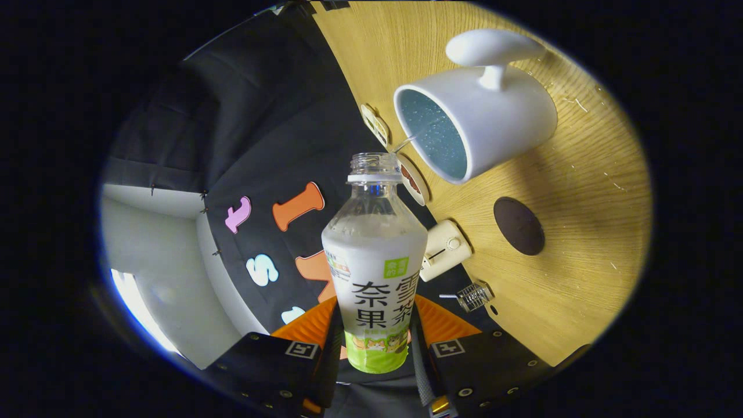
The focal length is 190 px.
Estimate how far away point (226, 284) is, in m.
1.477
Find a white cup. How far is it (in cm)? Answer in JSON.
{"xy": [489, 103], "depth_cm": 6.5}
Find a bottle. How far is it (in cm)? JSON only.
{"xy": [375, 235], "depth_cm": 8.4}
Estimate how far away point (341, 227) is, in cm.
9.0
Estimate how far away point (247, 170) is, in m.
0.958
